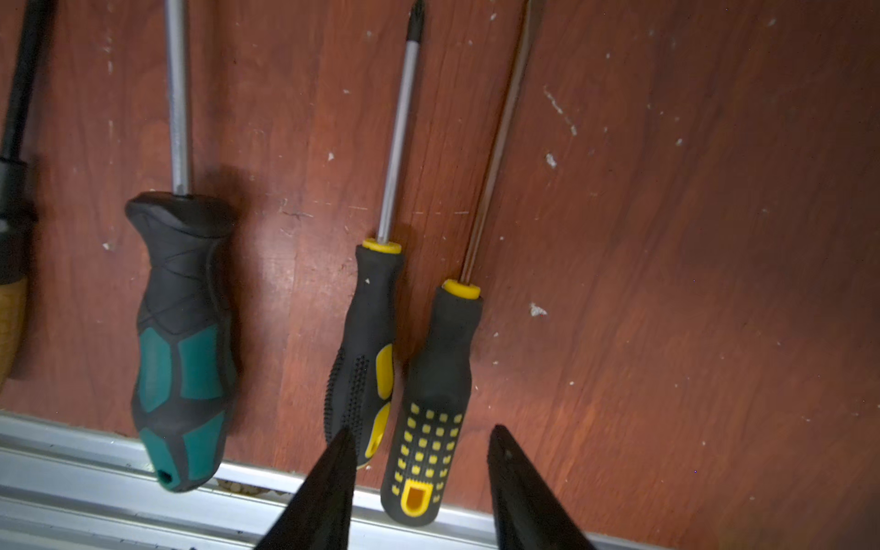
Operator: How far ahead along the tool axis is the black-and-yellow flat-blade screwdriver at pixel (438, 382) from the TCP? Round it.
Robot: Approx. 2 cm
